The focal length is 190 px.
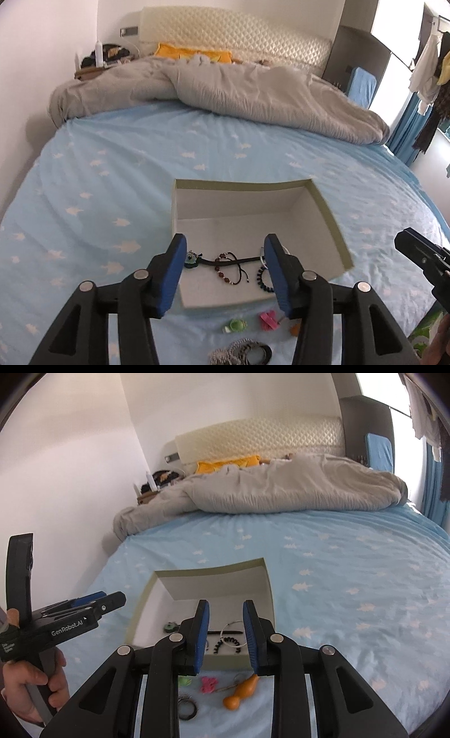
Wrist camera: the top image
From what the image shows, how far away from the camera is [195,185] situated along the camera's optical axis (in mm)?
285

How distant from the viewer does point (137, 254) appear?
0.933ft

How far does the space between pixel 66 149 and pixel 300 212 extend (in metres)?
0.644

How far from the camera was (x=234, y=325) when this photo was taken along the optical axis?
0.224m

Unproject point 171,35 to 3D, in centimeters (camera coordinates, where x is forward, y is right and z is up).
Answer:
(118.9, -43.1, 120.0)

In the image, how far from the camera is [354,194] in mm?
487

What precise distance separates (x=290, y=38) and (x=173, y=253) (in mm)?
1874

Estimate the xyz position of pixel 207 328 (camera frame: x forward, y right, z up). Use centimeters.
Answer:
(22.0, -2.5, -21.1)

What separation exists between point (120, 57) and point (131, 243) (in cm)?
162.4

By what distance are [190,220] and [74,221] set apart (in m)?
0.243

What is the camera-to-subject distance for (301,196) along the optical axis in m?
0.346

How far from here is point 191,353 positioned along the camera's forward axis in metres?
0.189

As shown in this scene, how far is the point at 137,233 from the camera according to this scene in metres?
0.312

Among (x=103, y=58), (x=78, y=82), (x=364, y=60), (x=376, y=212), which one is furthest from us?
(x=364, y=60)

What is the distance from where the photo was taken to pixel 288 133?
25.60 inches

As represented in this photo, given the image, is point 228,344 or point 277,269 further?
point 228,344

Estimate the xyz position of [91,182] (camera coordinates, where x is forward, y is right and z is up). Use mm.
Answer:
(371, -310, 3)

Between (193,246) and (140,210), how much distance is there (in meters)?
0.127

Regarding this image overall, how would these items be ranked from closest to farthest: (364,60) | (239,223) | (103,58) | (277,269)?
1. (277,269)
2. (239,223)
3. (103,58)
4. (364,60)

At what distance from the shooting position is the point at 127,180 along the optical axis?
39.2 cm

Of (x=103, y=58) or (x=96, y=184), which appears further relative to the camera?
(x=103, y=58)

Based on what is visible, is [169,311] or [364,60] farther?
[364,60]

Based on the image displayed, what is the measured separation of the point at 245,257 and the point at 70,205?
0.378 meters
